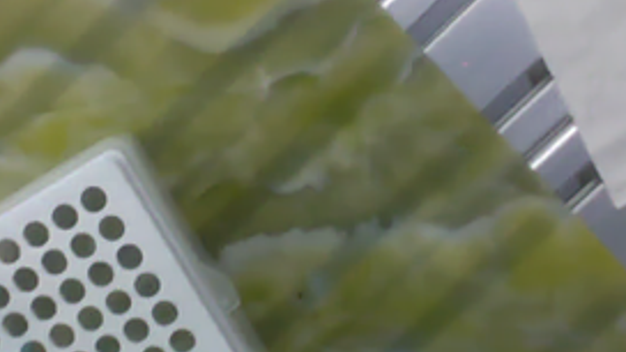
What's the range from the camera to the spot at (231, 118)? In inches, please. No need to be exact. I'd estimate 15 in.
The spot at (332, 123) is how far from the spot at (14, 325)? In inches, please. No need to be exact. Looks like 5 in.
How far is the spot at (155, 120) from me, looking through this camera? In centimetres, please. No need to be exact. Roughly 37 cm.
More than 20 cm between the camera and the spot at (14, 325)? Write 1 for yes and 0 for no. 1
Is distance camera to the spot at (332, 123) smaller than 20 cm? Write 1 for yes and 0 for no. 0
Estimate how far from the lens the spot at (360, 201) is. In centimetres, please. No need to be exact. About 38 cm.
